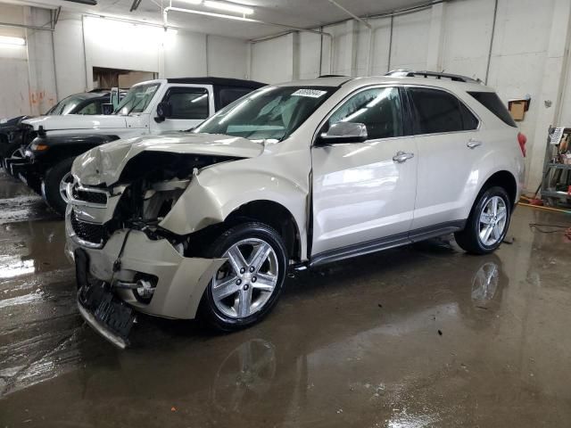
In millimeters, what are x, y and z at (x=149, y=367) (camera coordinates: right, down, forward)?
(-774, 875, 2535)

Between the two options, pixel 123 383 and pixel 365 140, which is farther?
pixel 365 140

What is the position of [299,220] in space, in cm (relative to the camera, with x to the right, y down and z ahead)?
(10, 5, 309)

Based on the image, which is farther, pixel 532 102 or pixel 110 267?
pixel 532 102

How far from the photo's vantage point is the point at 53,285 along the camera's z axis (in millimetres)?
3715

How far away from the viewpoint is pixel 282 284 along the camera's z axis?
3055 millimetres

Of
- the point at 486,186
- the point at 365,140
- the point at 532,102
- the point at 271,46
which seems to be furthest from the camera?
the point at 271,46

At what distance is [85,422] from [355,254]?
2.16 metres

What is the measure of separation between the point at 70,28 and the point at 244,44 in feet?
19.0

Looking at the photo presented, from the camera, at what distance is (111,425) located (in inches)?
80.8

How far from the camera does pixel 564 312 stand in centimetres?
343

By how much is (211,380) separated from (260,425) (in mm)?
455

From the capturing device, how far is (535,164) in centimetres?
841

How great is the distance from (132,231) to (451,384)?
2.01 metres

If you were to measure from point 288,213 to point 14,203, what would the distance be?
5.99 metres

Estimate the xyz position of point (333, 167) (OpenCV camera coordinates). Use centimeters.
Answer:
(34, -34, 321)

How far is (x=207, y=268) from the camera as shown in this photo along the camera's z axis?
255cm

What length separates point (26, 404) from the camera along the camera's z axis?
7.19 ft

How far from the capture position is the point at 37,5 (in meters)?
11.9

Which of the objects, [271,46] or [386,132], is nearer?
[386,132]

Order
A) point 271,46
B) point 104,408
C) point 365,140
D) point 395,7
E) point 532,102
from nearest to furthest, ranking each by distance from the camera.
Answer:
point 104,408 → point 365,140 → point 532,102 → point 395,7 → point 271,46

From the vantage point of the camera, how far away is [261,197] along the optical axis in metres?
2.83

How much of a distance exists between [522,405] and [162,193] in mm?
2331
